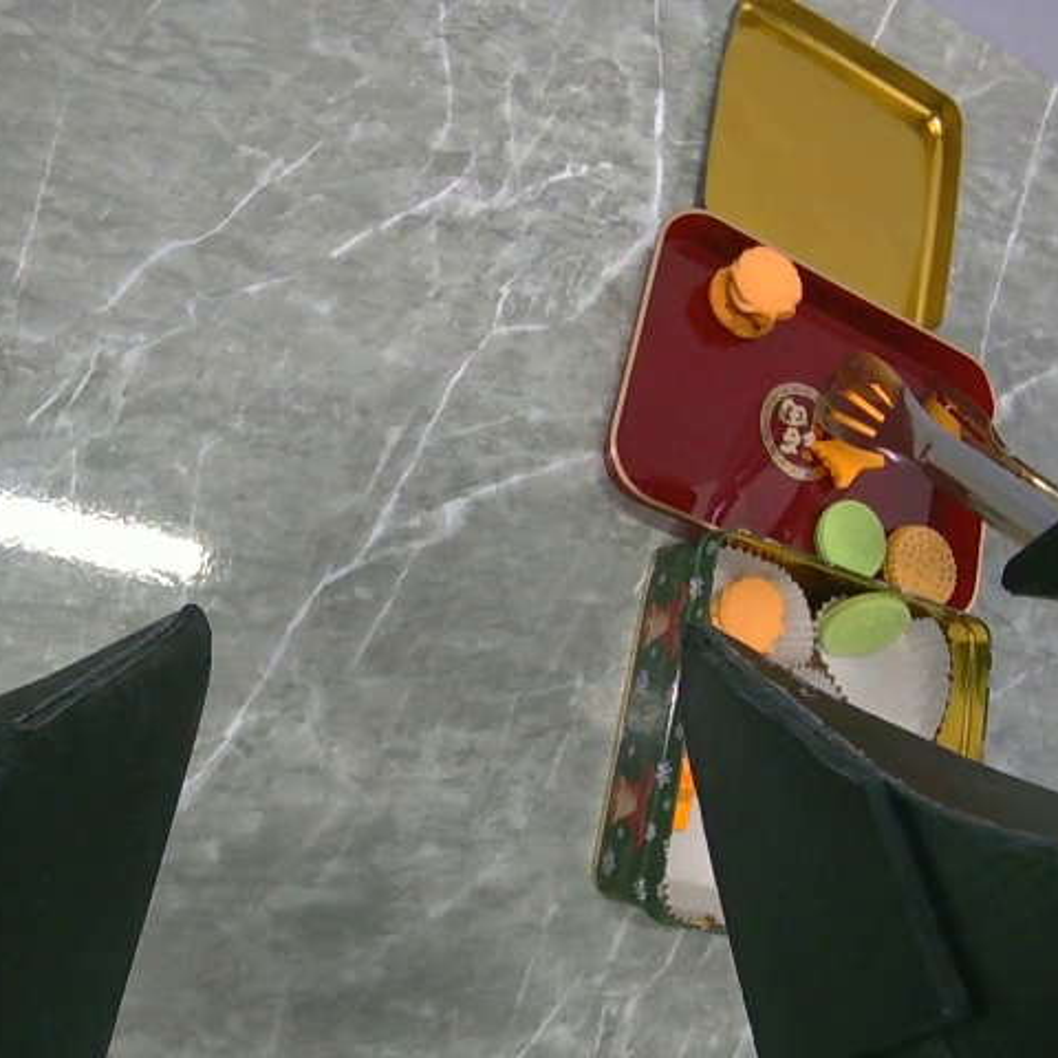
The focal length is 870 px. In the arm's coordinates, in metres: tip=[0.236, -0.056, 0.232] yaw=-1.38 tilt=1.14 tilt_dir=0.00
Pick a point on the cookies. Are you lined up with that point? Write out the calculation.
Cookies: at (759, 287)
Where the gripper would land if lowered vertically: (256, 684)
Error right in the picture ~ 0.237 m
Error up in the picture ~ 0.208 m
Picture right, in the arm's axes = (cos(yaw), sin(yaw)) = (cos(-1.38), sin(-1.38)) = (0.190, -0.982)
Picture up, in the arm's axes = (-sin(yaw), cos(yaw)) = (0.982, 0.190)
Move = error right * picture right + error up * picture up = 0.237 * (0.190, -0.982) + 0.208 * (0.982, 0.190) = (0.249, -0.193) m
Target = tip + move = (0.236, -0.056) + (0.249, -0.193) = (0.485, -0.249) m
Distance to move = sqrt(0.249**2 + (-0.193)**2) = 0.315 m
Lined up (within 0.02 m)? 0.315 >= 0.02, so no
